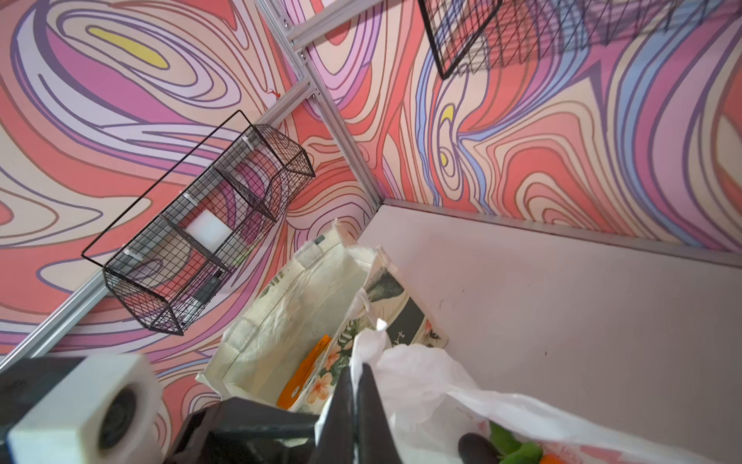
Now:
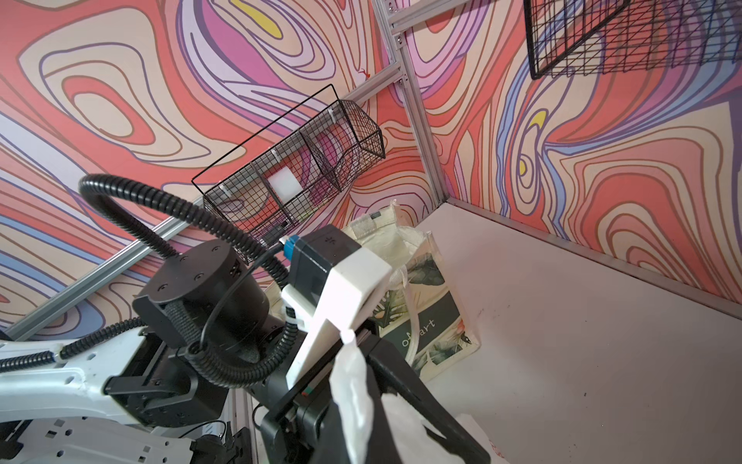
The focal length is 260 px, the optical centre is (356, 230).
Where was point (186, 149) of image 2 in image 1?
[64, 217]
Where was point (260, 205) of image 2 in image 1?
[184, 259]
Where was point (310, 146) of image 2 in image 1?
[230, 181]
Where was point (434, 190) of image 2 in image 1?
[369, 194]
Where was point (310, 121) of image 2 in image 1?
[224, 154]
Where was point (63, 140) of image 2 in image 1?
out of view
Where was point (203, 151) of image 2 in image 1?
[92, 214]
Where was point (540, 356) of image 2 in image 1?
[501, 330]
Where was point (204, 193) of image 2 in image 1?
[104, 264]
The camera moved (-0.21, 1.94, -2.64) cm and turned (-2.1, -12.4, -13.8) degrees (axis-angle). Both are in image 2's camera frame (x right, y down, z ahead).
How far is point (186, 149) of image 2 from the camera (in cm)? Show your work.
In image 1: (64, 217)
Lens distortion: small
Corrected for the turn = (64, 217) rotated by (2.1, 12.4, 13.8) degrees = (176, 159)
Shift in x = 176 - 186 = -10 px
Pixels from centre = 176 - 356 = -180 px
Depth = (focal length · move right - pixels from centre · move ahead) / shift = (260 · (-0.21) - (-180) · (-2.64)) / (-10) = (-54.6 - 475.2) / (-10) = -529.8 / (-10) = 53.0 cm
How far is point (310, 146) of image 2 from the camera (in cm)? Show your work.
In image 1: (230, 181)
Lens distortion: small
Corrected for the turn = (230, 181) rotated by (2.1, 12.4, 13.8) degrees = (308, 154)
Shift in y = 154 - 146 = 8 px, too small to triangulate
Depth ≈ 59.5 cm
